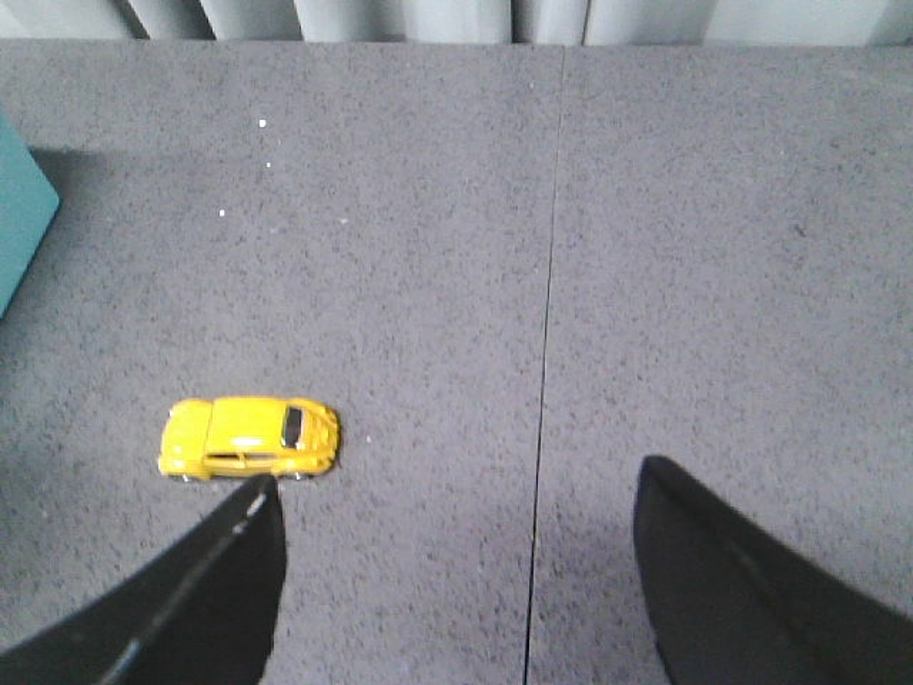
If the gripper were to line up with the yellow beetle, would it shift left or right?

Left

